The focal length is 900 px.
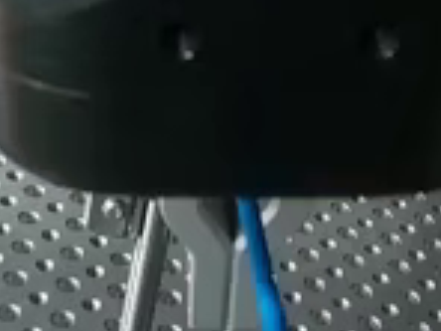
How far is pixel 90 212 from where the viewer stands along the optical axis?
0.364 metres

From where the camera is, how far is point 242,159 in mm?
91

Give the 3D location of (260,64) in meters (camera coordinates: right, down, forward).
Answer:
(0.004, -0.009, 0.084)

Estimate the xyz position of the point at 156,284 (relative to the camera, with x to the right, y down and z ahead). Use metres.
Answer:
(-0.015, 0.028, 0.211)

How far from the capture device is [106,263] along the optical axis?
35.6cm

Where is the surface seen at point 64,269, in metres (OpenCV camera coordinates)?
(-0.061, 0.040, 0.348)

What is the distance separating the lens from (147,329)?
0.219 m

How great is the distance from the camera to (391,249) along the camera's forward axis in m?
0.404

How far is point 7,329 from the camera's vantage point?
0.314 meters

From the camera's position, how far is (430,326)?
36.3 cm

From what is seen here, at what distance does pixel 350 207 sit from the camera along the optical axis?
426mm

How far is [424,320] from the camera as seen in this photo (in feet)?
1.199

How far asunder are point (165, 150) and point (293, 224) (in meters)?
0.316
